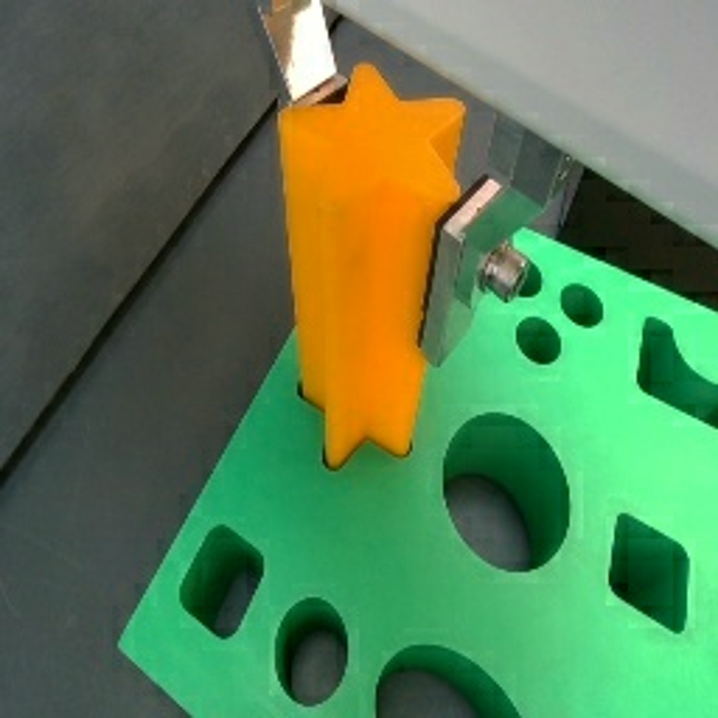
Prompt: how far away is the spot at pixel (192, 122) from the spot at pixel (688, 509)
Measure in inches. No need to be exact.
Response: 14 inches

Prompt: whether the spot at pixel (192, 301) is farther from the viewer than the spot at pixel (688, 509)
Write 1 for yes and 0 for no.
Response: 1

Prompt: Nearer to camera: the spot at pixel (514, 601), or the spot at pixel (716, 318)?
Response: The spot at pixel (514, 601)

